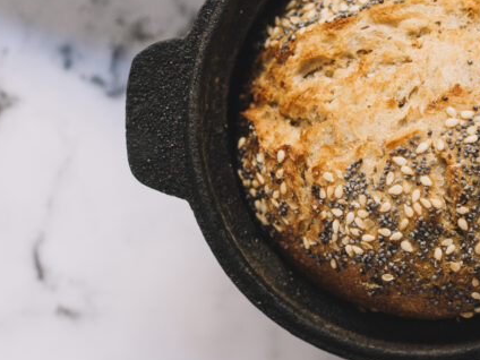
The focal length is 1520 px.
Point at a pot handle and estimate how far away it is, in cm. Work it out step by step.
Location: (159, 117)
Edge pixels: (159, 190), (160, 42)
Apparent size = √((160 − 159)² + (190 − 42)²) = 148 px
Actual size ≈ 3.6 cm
Depth = focal length × actual size / apparent size = 1520 × 3.6 / 148 = 37.0 cm
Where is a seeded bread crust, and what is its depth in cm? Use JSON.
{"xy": [426, 137], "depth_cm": 35.6}
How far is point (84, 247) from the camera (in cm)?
44.0
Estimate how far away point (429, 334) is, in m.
0.38
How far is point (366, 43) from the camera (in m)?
0.37
